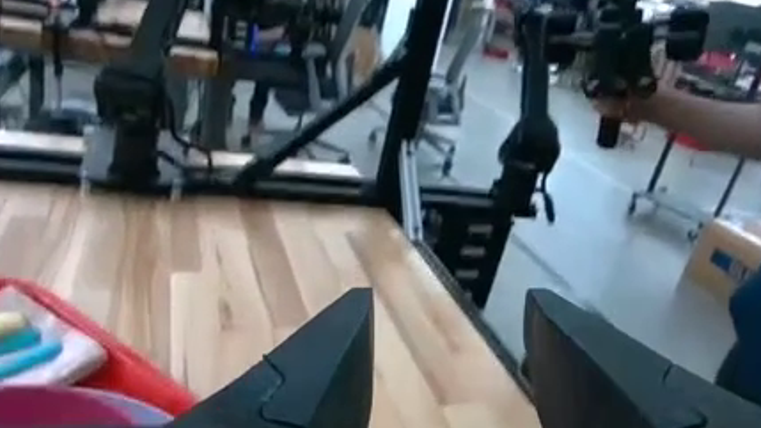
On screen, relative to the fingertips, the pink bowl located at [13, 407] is lower.
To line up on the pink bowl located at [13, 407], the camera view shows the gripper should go down.
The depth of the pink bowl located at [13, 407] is 32.0 centimetres.
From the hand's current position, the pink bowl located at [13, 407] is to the left.
